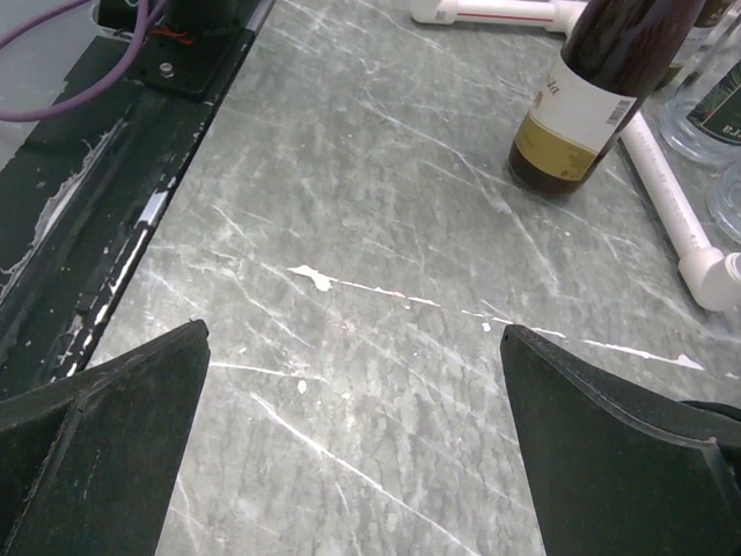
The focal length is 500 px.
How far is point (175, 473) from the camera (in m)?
0.128
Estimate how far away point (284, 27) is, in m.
0.518
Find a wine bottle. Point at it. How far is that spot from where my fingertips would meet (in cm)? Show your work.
Where the fingertips would meet: at (352, 338), depth: about 14.9 cm
Wine bottle: at (630, 31), depth: about 32.4 cm
Ahead = object depth - fingertip depth = 32.4 - 14.9 = 17.5 cm
Right of the fingertips: about 17.4 cm
Down from the fingertips: about -17.7 cm
Distance = sqrt(ahead^2 + right^2 + down^2) = sqrt(17.5^2 + 17.4^2 + (-17.7)^2) = 30.4 cm
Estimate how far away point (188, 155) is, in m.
0.411
